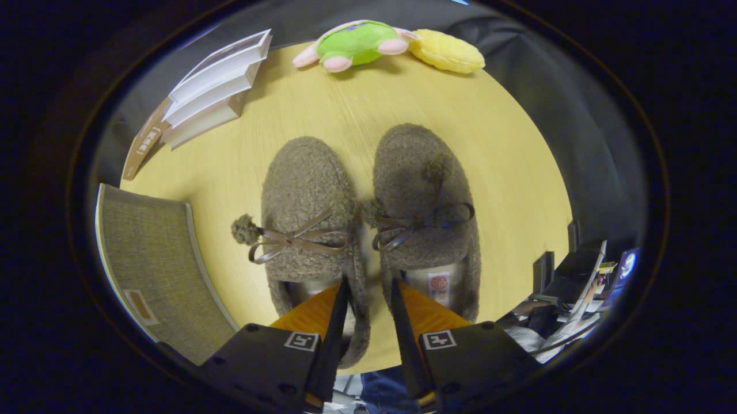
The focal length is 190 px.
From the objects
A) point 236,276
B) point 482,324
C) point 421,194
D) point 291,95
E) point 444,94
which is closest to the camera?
point 482,324

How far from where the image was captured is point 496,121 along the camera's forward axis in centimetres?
25.1

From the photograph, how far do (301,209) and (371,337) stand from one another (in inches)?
7.46

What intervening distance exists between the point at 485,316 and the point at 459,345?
233mm

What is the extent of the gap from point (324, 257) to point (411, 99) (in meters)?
0.274

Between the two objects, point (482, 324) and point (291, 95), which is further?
point (291, 95)

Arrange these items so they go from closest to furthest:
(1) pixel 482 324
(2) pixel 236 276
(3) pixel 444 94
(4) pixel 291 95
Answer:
1. (1) pixel 482 324
2. (2) pixel 236 276
3. (4) pixel 291 95
4. (3) pixel 444 94

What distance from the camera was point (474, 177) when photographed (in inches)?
8.87

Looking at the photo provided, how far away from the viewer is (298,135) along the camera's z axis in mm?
204

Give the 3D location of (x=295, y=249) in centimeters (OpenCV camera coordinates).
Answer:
(-5.4, 2.8, 12.0)

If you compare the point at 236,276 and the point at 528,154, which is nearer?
the point at 236,276

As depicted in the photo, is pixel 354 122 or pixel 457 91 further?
pixel 457 91

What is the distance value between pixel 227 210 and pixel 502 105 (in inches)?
21.04

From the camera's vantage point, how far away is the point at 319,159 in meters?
0.146

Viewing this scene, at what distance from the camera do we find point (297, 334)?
0.208ft

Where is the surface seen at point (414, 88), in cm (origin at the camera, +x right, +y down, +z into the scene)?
(6.8, -23.9, 23.8)

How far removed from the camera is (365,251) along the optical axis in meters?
0.195

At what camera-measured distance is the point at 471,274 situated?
0.140 m

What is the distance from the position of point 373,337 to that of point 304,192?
202 millimetres

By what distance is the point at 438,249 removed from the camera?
121 millimetres

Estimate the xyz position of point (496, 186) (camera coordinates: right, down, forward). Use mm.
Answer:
(178, -48, 229)

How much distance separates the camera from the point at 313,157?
14.6 cm

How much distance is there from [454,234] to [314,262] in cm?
9.8
